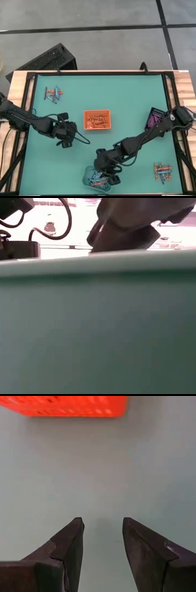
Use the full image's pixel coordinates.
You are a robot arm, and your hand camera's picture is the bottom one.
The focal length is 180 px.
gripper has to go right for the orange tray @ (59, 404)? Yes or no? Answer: No
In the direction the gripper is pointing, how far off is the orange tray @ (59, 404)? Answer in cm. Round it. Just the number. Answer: 3
